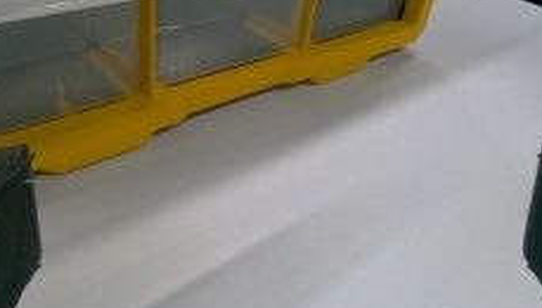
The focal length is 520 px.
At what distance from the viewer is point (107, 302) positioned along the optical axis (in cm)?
20.1

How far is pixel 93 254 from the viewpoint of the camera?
8.56 inches

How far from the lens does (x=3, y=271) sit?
0.253ft

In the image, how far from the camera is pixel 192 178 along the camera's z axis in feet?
0.874

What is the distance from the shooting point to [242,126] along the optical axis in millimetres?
312

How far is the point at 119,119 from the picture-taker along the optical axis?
0.259 metres

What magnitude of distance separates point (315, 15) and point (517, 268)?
19.6cm

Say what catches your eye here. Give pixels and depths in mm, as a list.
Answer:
- yellow organizer (79, 133): 245 mm

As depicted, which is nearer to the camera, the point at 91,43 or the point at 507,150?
the point at 91,43

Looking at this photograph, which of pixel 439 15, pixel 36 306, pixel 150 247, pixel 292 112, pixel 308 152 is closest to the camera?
pixel 36 306

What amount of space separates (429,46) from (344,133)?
18.0cm

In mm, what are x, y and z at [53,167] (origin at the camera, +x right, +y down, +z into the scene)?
(-107, 7, 244)

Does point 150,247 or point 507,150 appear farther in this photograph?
point 507,150

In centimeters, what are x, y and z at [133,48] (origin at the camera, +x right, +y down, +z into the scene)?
(-7.1, -5.4, 25.8)

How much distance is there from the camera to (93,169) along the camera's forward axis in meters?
0.259

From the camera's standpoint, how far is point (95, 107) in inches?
10.29

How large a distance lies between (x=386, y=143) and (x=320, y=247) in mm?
105

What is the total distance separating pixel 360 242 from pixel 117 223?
0.115 metres
